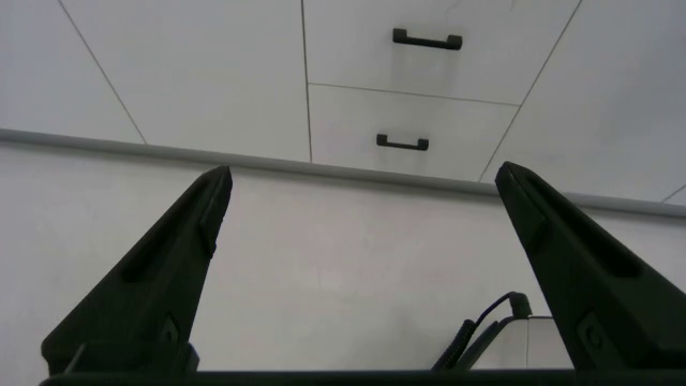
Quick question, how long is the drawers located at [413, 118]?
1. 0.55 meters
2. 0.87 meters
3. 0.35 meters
3. 0.35 meters
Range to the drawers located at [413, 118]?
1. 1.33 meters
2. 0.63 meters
2. 0.63 meters
